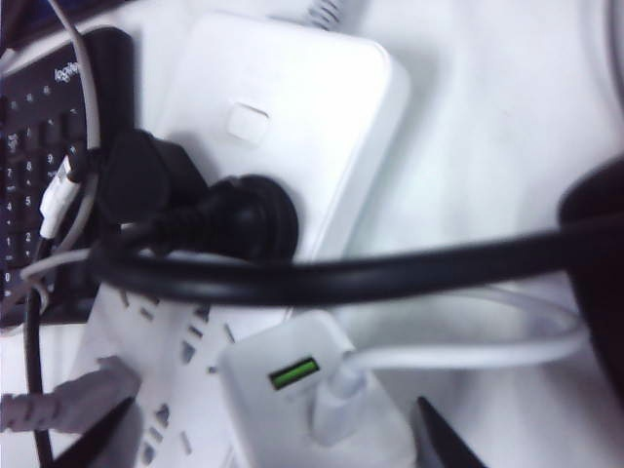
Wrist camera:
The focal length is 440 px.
If this photo were flipped horizontally, which side of the charger at pixel [303, 400] would the socket at pixel [161, 345] appear on, right or left?
Right
With the picture turned half a revolution, where would the gripper lie relative to the socket at pixel [161, 345], right or left?
Left
At a constant speed, which of the socket at pixel [161, 345] or the charger at pixel [303, 400] would the camera reach later if heading straight for it?
The socket
